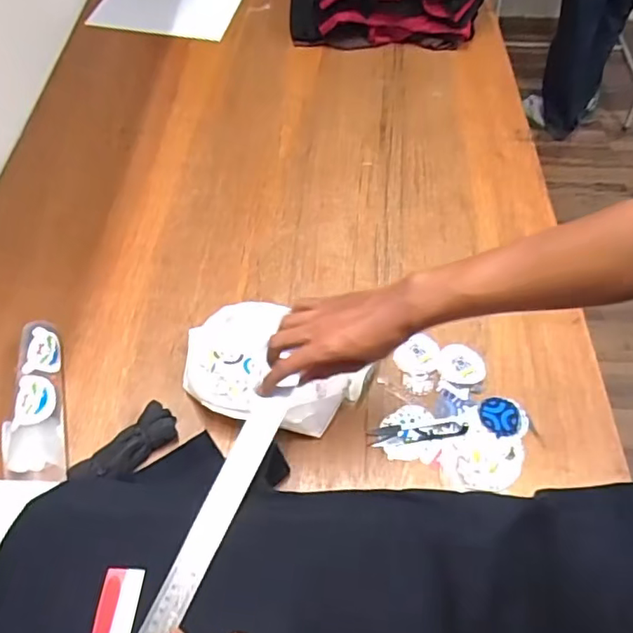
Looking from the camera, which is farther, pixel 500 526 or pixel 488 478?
pixel 488 478

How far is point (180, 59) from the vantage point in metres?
1.088

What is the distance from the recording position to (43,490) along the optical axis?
561 mm

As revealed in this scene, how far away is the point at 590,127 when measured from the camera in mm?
2261

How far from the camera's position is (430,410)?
690 mm

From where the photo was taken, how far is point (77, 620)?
0.469m

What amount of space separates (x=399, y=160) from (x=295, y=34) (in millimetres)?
405

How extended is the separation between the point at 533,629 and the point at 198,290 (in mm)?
564

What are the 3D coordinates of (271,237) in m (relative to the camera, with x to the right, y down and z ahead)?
(-0.067, -0.118, 0.837)

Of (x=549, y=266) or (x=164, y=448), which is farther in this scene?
(x=164, y=448)

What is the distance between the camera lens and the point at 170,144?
965 mm

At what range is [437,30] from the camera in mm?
1097

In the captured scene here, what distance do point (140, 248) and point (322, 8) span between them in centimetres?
57.9

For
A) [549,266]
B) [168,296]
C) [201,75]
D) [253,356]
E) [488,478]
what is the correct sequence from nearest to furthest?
1. [549,266]
2. [488,478]
3. [253,356]
4. [168,296]
5. [201,75]

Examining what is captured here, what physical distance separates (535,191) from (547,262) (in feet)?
1.700

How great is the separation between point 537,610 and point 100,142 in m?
0.945

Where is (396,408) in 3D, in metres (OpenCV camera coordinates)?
(0.099, 0.114, 0.697)

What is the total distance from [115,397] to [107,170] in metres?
0.433

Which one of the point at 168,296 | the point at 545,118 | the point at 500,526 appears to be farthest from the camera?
the point at 545,118

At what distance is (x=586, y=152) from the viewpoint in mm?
2143

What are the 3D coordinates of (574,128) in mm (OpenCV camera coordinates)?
(1050, -767, 2278)

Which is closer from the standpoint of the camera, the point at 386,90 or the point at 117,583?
the point at 117,583

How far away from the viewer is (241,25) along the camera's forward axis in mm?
1154
